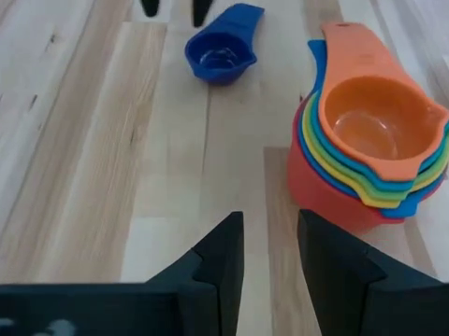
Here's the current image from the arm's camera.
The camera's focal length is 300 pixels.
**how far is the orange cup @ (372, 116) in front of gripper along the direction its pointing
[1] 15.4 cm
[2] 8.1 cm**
[2] 8.1 cm

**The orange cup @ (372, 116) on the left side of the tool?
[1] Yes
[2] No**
[2] No

